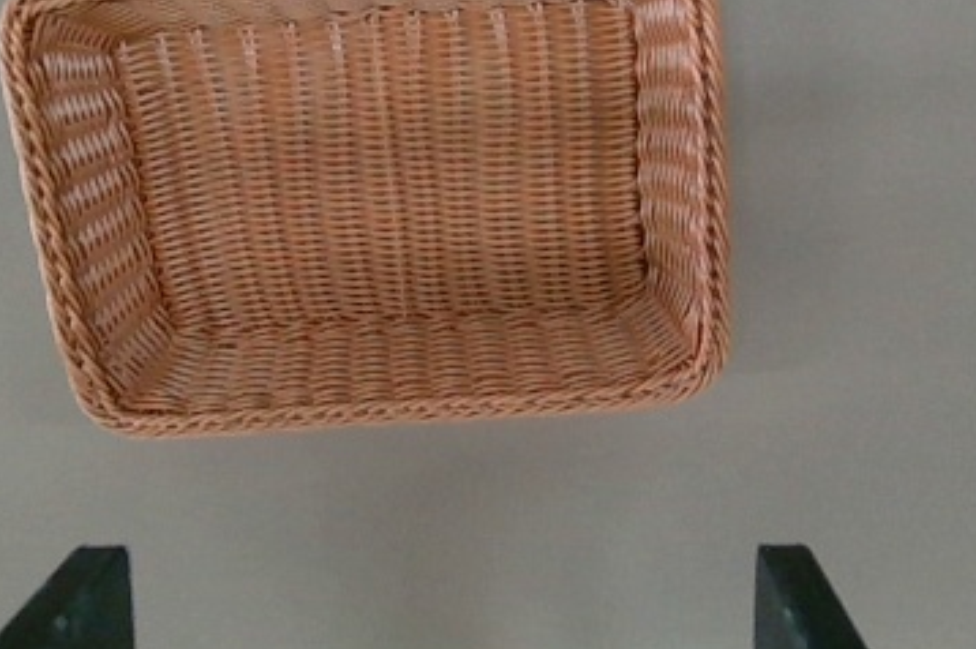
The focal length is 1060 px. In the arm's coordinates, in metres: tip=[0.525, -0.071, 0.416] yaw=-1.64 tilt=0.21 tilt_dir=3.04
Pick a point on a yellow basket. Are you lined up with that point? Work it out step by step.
Yellow basket: pixel (410, 184)
Where the gripper would land: (496, 60)
Gap right in the image ≈ -0.049 m
Gap up in the image ≈ -0.067 m
Image right, in the arm's axes = (cos(yaw), sin(yaw)) = (cos(-1.64), sin(-1.64)) = (-0.069, -0.998)
Image up, in the arm's axes = (-sin(yaw), cos(yaw)) = (0.998, -0.069)
Move = gap right * image right + gap up * image up = -0.049 * (-0.069, -0.998) + (-0.067) * (0.998, -0.069) = (-0.063, 0.054) m
Target = tip + move = (0.525, -0.071) + (-0.063, 0.054) = (0.462, -0.017) m
Distance to move = sqrt((-0.063)^2 + 0.054^2) = 0.083 m
Lined up (within 0.02 m)? 0.083 >= 0.02, so no
